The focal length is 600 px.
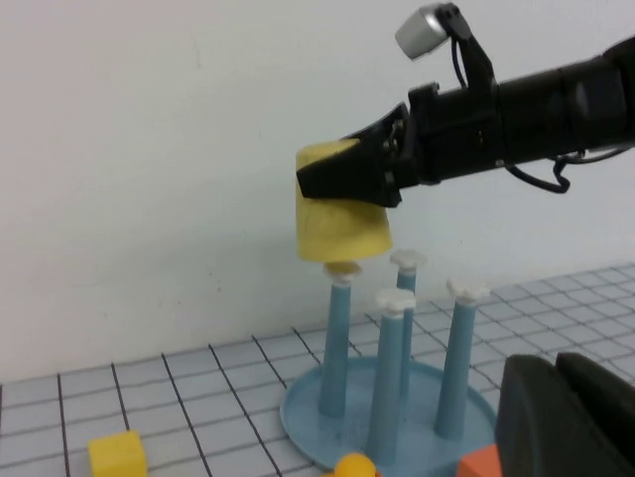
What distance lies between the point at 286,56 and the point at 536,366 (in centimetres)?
49.1

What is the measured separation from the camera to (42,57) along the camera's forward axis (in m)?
0.468

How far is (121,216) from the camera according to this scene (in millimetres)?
532

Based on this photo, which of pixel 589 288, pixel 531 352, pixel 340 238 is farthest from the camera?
pixel 589 288

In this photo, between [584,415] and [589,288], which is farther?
[589,288]

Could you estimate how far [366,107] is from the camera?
1.990ft

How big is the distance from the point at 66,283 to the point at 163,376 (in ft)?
0.389

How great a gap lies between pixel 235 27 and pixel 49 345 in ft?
1.063

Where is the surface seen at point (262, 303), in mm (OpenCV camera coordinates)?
(-58, 61, 625)

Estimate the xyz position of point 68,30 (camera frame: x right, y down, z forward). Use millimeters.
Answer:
(-194, -166, 472)

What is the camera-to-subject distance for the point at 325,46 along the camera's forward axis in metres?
0.567

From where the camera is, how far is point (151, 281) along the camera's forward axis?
0.563 meters

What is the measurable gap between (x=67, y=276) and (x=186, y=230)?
0.356 ft

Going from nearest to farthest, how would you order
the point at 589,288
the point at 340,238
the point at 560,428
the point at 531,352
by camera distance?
1. the point at 560,428
2. the point at 340,238
3. the point at 531,352
4. the point at 589,288

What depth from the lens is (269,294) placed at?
2.050 ft

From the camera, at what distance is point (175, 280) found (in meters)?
0.573

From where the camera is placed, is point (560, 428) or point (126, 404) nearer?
point (560, 428)

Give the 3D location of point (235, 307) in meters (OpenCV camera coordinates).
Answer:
(-0.084, 0.064, 0.612)

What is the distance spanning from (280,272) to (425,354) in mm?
169

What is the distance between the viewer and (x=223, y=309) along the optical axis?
0.606 m

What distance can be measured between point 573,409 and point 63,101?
1.580ft

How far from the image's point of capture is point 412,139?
0.382 m
